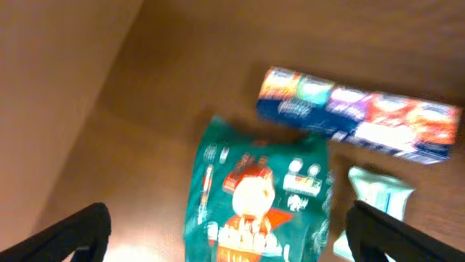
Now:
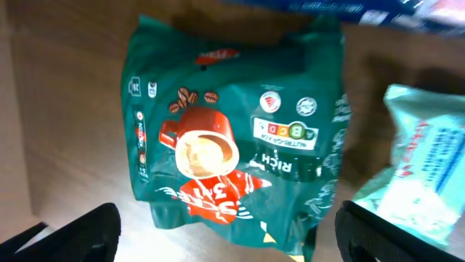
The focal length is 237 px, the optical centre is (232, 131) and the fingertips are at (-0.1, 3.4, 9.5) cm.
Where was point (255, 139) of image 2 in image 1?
[285, 188]
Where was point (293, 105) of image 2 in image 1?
[307, 168]
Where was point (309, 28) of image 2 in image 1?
[307, 136]
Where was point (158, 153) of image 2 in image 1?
[220, 194]
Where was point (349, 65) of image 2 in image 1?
[329, 157]
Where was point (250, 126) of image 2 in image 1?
[282, 179]
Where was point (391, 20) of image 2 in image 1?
[346, 138]
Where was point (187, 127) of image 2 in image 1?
[246, 176]
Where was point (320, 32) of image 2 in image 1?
[315, 138]
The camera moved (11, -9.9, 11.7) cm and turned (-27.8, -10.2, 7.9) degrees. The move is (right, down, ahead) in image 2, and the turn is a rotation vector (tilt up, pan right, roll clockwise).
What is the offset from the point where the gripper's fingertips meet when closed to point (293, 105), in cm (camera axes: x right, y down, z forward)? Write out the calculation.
Same point in image 1: (307, 168)
Lens distortion: small
Corrected for the turn = (307, 168) rotated by (27.8, 10.2, -7.9) degrees = (360, 32)
Parallax in y = 32 - 105 = -73 px
Pixels from centre = 32 - 131 = -99 px
Depth = (focal length * move down - pixels from centre * move ahead) / parallax = (237 * (-9.9) - (-99) * 11.7) / (-73) = (-2346.3 - (-1158.3)) / (-73) = -1188 / (-73) = 16.3 cm
Right of the camera = (x - centre x) * depth / focal length = (293 - 232) * 16.3 / 237 = 4.2 cm
Down from the camera = (y - centre y) * depth / focal length = (105 - 131) * 16.3 / 237 = -1.8 cm
Offset = (right, down, depth) - fingertips = (4.2, -1.8, 16.3) - (-0.1, 3.4, 9.5) = (4.3, -5.2, 6.8) cm
Would the fingertips close on that exact spot? no
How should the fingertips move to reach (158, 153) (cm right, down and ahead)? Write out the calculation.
Same point in image 1: (220, 194)
Lens distortion: small
Corrected for the turn = (220, 194) rotated by (27.8, 10.2, -7.9) degrees = (264, 75)
Parallax in x = 264 - 158 = 106 px
Pixels from centre = 264 - 232 = 32 px
Depth = (focal length * move right - pixels from centre * move ahead) / parallax = (237 * 11 - 32 * 11.7) / 106 = (2607 - 374.4) / 106 = 2232.6 / 106 = 21.1 cm
Right of the camera = (x - centre x) * depth / focal length = (158 - 232) * 21.1 / 237 = -6.6 cm
Down from the camera = (y - centre y) * depth / focal length = (153 - 131) * 21.1 / 237 = 2.0 cm
Offset = (right, down, depth) - fingertips = (-6.6, 2.0, 21.1) - (-0.1, 3.4, 9.5) = (-6.5, -1.4, 11.6) cm
Would the fingertips close on that exact spot? no
